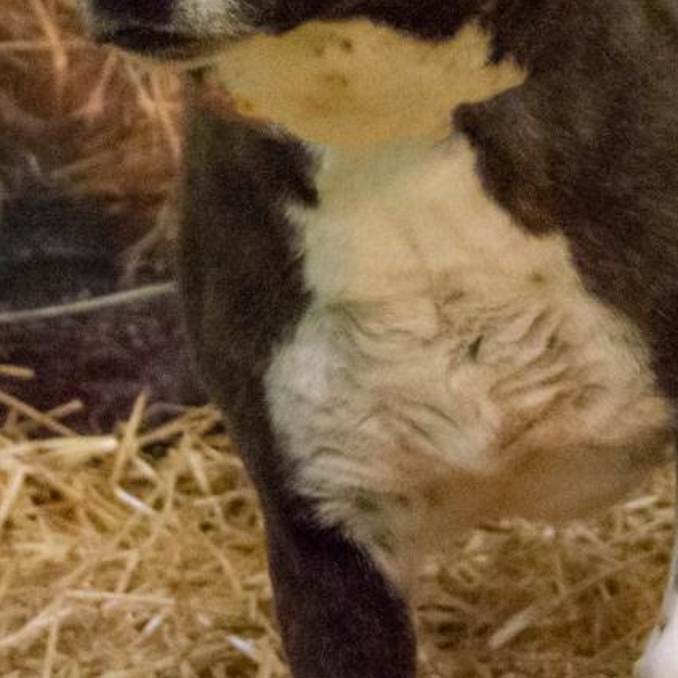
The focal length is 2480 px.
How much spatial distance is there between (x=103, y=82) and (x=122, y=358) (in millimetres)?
476

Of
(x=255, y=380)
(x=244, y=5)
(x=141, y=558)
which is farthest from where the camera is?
(x=141, y=558)

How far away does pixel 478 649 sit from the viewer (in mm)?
3415

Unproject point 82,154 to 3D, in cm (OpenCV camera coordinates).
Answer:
(-42, -31, 414)

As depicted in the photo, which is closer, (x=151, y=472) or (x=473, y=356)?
(x=473, y=356)

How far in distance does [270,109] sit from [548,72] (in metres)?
0.28

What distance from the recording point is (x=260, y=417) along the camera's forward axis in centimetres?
252

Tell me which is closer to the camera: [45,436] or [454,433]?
[454,433]

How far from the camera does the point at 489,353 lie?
2.45 metres

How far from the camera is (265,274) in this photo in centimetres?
248

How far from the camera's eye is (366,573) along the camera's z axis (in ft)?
8.57

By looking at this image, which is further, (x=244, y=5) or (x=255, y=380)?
(x=255, y=380)

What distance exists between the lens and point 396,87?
2364mm

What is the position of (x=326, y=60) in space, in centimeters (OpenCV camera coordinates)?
(-1, -26, 233)

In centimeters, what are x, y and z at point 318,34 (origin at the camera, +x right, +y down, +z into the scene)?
(-2, -28, 231)

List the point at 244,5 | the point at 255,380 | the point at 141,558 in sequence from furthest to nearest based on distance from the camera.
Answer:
the point at 141,558, the point at 255,380, the point at 244,5

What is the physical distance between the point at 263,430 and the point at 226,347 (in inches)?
3.6

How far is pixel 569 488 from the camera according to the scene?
262 cm

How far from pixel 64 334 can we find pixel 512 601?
1068 mm

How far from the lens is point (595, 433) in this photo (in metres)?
2.50

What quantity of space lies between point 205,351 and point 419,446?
25 centimetres

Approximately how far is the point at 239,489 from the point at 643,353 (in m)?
1.63

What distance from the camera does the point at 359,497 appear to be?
2.56 metres
